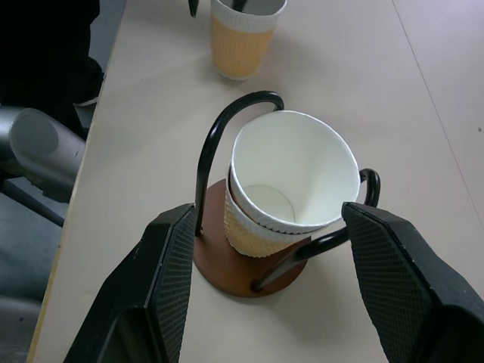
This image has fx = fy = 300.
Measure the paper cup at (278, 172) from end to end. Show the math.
True size ≈ 7.1 cm
Edges: (230, 172), (358, 172)
Size in the image = 358 - 230 = 128 px
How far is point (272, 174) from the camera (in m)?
0.23
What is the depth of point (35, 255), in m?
0.85
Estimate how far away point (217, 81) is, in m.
0.33
